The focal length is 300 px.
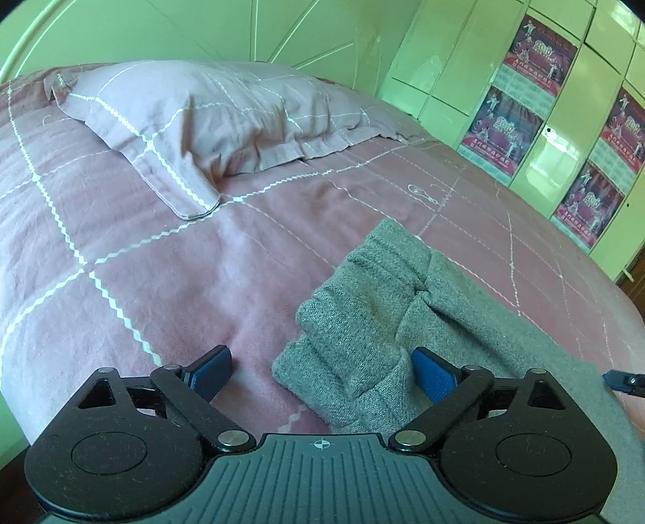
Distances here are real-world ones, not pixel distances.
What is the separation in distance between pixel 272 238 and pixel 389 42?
1664mm

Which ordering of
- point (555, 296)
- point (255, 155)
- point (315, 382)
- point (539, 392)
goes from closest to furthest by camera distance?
point (539, 392)
point (315, 382)
point (255, 155)
point (555, 296)

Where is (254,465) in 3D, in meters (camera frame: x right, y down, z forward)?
(-0.014, 0.038, 0.053)

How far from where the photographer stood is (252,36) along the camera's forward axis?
22.01 inches

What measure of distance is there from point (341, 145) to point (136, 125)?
14.16 inches

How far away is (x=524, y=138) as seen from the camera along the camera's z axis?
1322 mm

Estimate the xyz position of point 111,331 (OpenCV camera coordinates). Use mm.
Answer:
(-100, 23, 117)

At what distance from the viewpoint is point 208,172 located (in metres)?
0.23

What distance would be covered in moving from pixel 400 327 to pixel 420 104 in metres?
1.83

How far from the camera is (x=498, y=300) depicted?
0.937 ft

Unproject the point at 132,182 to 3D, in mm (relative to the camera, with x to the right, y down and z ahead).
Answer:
(-151, -79, 198)

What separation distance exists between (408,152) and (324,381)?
61.1cm

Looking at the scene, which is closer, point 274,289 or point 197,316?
point 197,316

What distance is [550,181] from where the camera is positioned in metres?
1.35

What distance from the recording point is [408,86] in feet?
4.87

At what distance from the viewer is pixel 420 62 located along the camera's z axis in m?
1.37

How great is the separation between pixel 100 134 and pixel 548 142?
196.6cm

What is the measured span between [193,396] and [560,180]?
2015 millimetres

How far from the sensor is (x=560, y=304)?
0.38 meters

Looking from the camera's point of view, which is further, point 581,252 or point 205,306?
point 581,252

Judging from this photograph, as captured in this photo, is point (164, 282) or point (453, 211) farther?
point (453, 211)

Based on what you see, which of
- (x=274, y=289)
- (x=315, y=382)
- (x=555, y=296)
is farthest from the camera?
(x=555, y=296)

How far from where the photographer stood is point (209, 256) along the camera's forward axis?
18.0 centimetres
